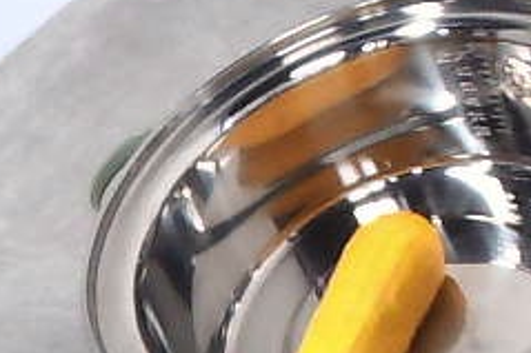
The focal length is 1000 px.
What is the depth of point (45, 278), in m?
0.651
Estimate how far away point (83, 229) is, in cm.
66.7
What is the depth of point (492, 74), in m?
0.425
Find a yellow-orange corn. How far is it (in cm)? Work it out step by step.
Position in the image: (365, 323)
Edges: (318, 304), (409, 350)
Apparent size = sqrt((409 - 318)**2 + (350 - 304)**2) = 102 px
Physical size ~ 4.4 cm
Distance from the camera = focal length * physical size / apparent size = 1000 * 4.4 / 102 = 43.1 cm
